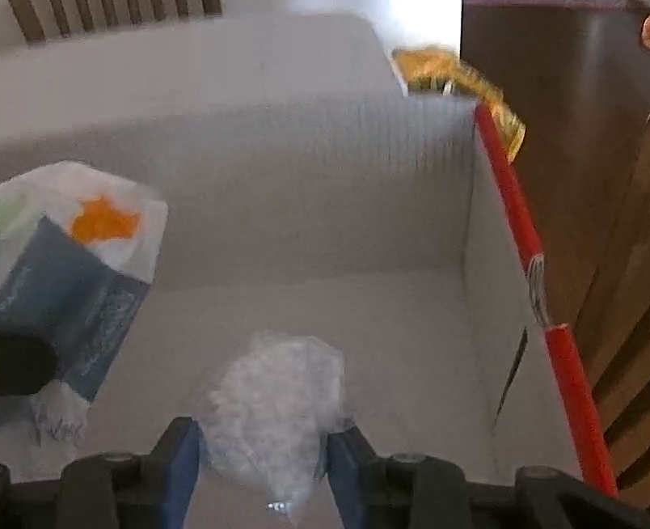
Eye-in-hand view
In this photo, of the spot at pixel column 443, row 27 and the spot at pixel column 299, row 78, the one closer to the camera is the spot at pixel column 299, row 78.
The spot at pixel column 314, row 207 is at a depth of 28.9 cm.
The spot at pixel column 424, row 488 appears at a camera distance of 8.7 cm.
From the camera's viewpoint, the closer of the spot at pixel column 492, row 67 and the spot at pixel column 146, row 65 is the spot at pixel column 146, row 65.
